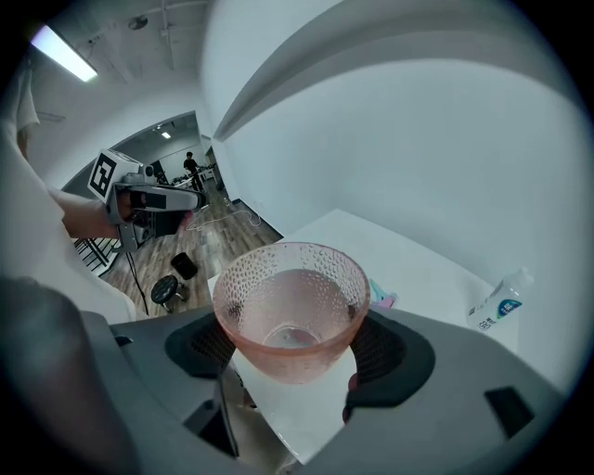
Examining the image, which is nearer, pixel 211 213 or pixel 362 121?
pixel 362 121

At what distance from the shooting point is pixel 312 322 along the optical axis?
0.320 ft

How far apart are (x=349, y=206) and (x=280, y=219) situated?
0.943 meters

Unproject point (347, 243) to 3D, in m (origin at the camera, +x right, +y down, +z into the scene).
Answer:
(0.180, 0.025, 0.455)

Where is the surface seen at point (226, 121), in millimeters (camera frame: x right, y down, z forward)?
(-795, -1372, 1304)

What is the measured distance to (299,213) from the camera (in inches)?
42.85

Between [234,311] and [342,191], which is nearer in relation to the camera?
[234,311]

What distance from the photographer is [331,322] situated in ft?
0.296

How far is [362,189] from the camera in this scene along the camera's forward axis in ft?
1.768

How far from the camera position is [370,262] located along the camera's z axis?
376 millimetres

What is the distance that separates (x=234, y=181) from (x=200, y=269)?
1.985 meters

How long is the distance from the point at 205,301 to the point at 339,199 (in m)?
1.474

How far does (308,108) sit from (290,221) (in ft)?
2.912

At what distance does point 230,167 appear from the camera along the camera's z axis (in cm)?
252.7

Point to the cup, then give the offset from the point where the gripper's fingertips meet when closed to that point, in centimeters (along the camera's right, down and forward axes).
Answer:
(290,311), offset (0.4, 0.4, -0.8)

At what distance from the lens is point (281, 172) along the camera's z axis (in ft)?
3.371

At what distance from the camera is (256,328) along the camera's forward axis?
9.2 cm

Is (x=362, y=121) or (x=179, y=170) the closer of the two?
(x=362, y=121)
